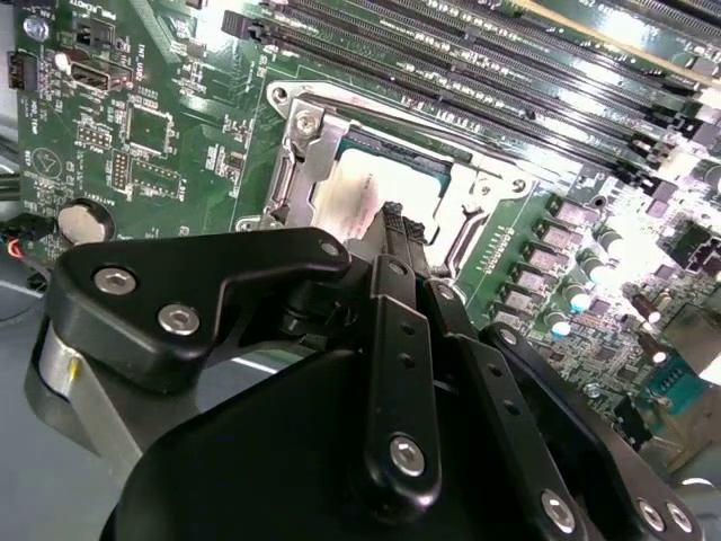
Q: What's the depth to point [632, 171]?
A: 15.3 cm
B: 8.0 cm
C: 29.4 cm
A: A
Q: Work out how far point [584, 524] is from the camera's viewpoint.
A: 6.5 cm
B: 13.9 cm
A: A
Q: Could you estimate how much farther point [442, 126] is from the camera than point [338, 300]?
A: 4.9 cm
B: 2.7 cm
A: A
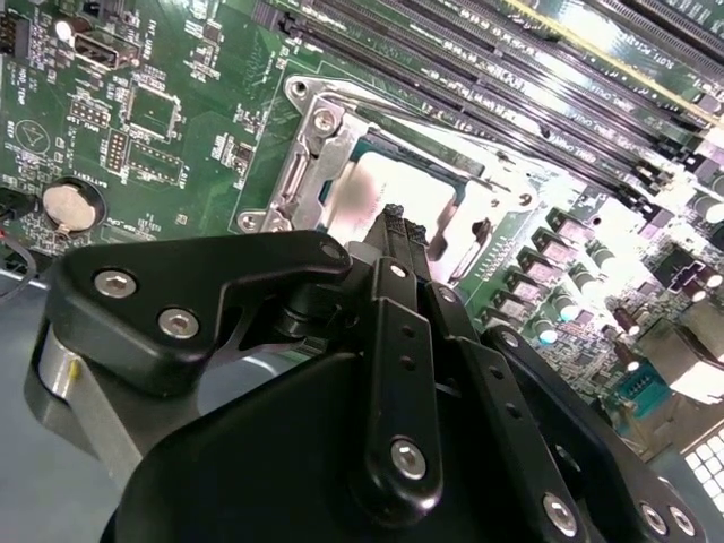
Q: What's the depth to point [578, 194]?
A: 17.2 cm
B: 8.0 cm
A: A
Q: Work out how far point [506, 52] is from the camera's viewpoint.
A: 28.6 cm
B: 10.2 cm
C: 14.4 cm
D: 20.3 cm
A: C
Q: Could you estimate how much farther point [706, 448] is from the camera than point [621, 457]?
A: 9.9 cm
B: 18.9 cm
A: A
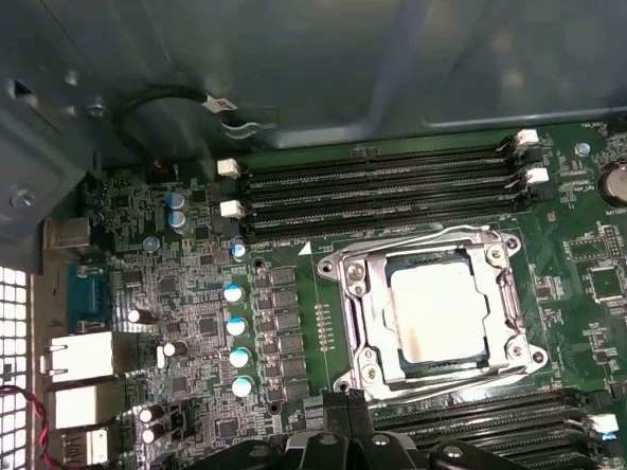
Q: What's the depth to point [416, 348]?
A: 18.7 cm
B: 9.0 cm
C: 80.0 cm
D: 38.7 cm
A: A
Q: Work out how far point [346, 41] is from the camera's viewpoint.
A: 9.2 cm
B: 14.8 cm
C: 23.8 cm
D: 38.1 cm
A: B
